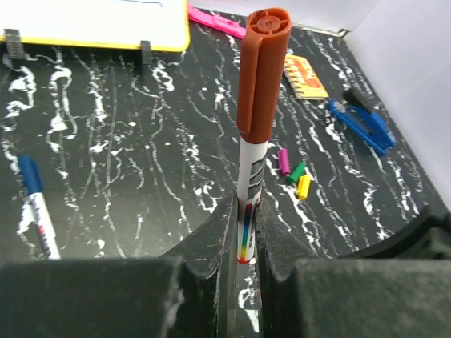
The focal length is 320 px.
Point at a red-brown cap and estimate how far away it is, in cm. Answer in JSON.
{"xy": [269, 25], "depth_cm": 8.6}
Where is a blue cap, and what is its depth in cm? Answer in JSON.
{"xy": [29, 171], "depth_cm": 29.5}
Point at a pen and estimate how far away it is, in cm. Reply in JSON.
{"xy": [264, 47], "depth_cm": 8.5}
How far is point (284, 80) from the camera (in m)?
0.60
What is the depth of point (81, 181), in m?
0.33
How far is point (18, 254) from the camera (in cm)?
26.9
